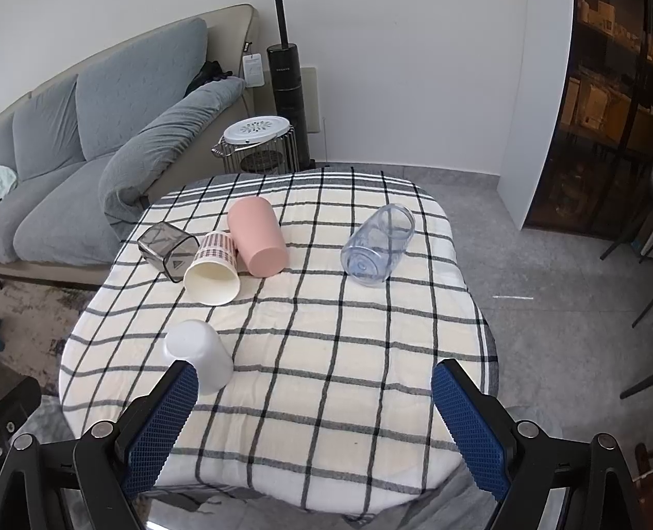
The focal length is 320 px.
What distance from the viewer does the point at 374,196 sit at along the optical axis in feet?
1.826

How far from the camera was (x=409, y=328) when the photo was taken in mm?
362

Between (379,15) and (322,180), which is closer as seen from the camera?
(322,180)

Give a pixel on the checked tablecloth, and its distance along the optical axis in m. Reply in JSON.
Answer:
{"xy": [336, 361], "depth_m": 0.337}

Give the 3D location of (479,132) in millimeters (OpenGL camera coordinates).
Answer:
(713, 620, -1269)

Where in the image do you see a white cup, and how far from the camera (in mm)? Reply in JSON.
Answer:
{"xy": [198, 354], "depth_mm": 278}

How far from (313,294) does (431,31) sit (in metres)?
1.223

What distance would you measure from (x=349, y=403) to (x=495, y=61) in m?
1.422

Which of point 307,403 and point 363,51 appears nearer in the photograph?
point 307,403

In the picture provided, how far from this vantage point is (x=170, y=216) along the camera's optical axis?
55.5cm

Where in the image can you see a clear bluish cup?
[378,244]

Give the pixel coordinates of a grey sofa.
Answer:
[51, 154]

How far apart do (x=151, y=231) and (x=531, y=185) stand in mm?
1350

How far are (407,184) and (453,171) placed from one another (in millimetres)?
1015

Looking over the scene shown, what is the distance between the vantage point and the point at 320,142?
1.421m

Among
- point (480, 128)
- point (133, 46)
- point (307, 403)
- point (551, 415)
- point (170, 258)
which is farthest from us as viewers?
point (480, 128)

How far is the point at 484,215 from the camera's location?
131.1 centimetres

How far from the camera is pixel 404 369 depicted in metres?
0.325

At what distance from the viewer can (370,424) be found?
283 millimetres

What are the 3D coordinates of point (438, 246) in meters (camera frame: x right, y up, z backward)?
(0.170, 0.028, -0.460)

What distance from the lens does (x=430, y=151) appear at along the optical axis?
4.551 ft

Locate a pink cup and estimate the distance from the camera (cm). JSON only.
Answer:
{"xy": [256, 236], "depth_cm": 40.6}

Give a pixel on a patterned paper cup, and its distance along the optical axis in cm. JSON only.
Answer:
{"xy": [213, 269], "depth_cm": 37.7}
